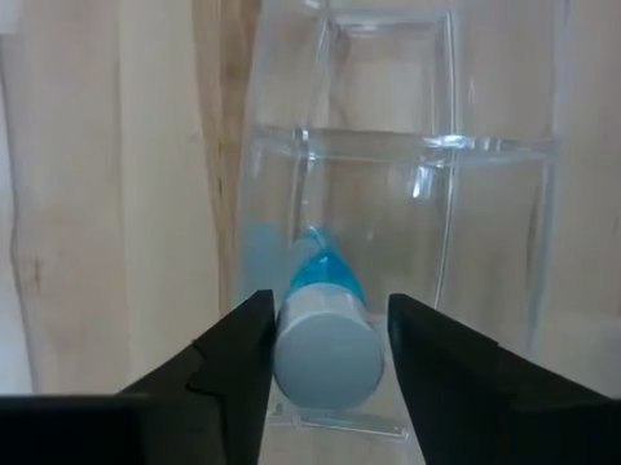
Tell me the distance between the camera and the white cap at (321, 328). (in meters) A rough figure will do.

0.08m

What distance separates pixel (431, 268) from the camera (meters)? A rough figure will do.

0.18m

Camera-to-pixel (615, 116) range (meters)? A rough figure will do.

0.16m

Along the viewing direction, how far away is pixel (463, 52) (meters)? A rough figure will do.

0.16m

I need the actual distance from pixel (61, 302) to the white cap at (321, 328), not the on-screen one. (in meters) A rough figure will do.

0.17m

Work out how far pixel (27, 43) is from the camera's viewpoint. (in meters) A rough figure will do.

0.18m

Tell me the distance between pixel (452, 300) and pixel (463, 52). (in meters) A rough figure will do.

0.10m

